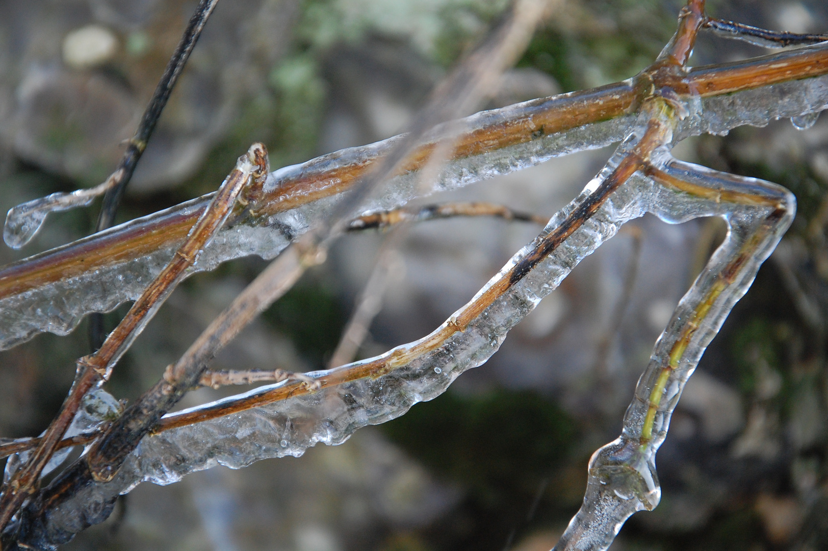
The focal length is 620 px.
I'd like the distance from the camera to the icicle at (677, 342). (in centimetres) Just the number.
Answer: 10
